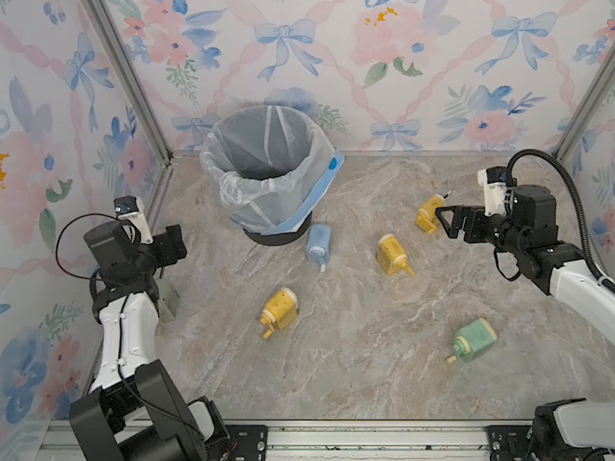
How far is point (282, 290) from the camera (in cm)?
87.0
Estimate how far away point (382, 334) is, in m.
0.896
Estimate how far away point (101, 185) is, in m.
0.964
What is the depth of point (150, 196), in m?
1.194
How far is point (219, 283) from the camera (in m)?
0.969
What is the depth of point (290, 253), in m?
1.019
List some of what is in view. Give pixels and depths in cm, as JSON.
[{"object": "yellow pencil sharpener", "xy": [280, 312], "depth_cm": 84.8}, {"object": "yellow pencil sharpener", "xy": [391, 255], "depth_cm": 93.2}, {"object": "clear trash bag blue band", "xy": [276, 164], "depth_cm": 103.1}, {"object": "black trash bin", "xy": [269, 241], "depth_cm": 103.4}, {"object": "blue pencil sharpener", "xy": [319, 237], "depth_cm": 95.9}]
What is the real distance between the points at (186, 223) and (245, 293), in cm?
26.8
